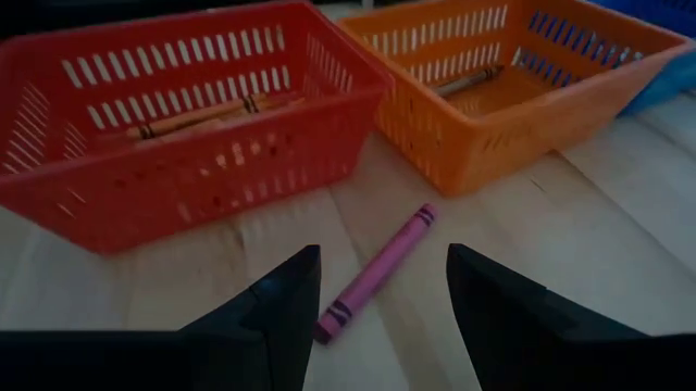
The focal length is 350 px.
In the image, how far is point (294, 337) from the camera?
73mm

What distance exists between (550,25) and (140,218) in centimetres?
26.6

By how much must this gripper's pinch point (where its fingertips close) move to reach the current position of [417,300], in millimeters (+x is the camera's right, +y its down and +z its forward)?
(16, 23, 33)

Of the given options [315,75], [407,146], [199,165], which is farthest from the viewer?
[315,75]

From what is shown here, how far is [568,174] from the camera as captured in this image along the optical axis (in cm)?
19.7

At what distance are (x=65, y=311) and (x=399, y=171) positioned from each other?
160 mm

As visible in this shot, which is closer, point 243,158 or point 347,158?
point 243,158

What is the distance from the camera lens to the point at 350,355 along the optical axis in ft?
0.41

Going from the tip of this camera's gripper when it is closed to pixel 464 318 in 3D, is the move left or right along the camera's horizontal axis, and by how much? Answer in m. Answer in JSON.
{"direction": "right", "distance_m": 0.019}

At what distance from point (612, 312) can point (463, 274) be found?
0.312 ft

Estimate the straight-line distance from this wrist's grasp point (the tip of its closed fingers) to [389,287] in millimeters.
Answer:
42

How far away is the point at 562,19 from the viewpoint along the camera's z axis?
22.5 centimetres

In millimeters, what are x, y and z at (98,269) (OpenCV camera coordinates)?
(-108, 31, 148)

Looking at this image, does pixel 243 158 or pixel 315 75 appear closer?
pixel 243 158

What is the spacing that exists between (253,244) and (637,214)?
19.0 cm

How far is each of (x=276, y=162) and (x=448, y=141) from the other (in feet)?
0.25

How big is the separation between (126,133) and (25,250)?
0.08 m

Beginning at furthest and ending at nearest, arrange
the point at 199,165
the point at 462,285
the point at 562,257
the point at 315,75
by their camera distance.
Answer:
the point at 315,75
the point at 562,257
the point at 199,165
the point at 462,285

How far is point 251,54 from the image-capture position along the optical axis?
0.21 metres

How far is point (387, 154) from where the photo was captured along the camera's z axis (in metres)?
0.20

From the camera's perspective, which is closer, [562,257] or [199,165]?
[199,165]

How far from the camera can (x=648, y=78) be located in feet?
0.60

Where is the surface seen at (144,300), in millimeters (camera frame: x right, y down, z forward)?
(-83, 41, 139)

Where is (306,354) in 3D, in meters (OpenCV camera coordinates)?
(-0.011, 0.038, 0.085)

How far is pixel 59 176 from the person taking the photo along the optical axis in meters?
0.11

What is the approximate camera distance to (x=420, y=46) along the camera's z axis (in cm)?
22.8

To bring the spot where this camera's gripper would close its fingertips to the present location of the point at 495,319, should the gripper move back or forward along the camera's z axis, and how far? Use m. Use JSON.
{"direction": "back", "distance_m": 0.033}
